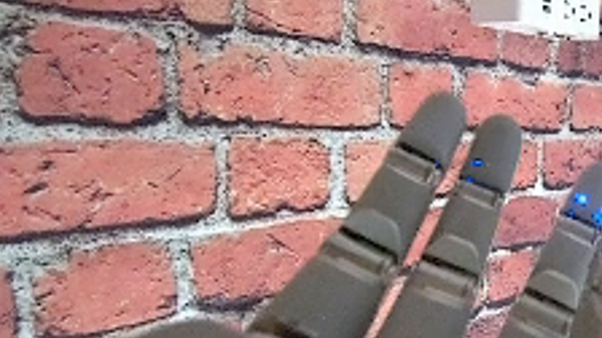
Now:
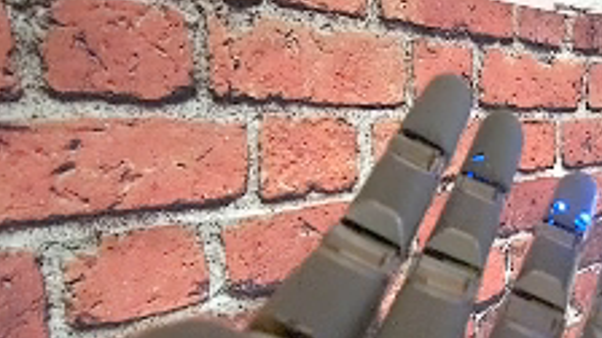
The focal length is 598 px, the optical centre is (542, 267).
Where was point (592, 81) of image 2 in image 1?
[575, 103]
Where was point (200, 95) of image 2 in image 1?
[170, 117]
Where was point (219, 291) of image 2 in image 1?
[187, 304]
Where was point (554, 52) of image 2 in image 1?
[539, 74]
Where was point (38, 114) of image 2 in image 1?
[13, 136]
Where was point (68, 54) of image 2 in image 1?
[42, 80]
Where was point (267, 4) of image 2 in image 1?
[238, 30]
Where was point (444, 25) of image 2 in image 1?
[423, 49]
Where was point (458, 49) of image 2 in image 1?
[437, 72]
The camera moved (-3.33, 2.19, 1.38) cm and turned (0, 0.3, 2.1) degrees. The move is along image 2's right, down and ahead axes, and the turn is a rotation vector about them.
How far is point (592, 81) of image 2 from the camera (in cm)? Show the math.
Same point in image 1: (575, 103)
Lens distortion: small, but non-square pixels can throw off triangulation
Depth ~ 80.9 cm
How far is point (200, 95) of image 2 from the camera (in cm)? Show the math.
Same point in image 1: (170, 117)
Lens distortion: small, but non-square pixels can throw off triangulation
Depth ~ 42.7 cm
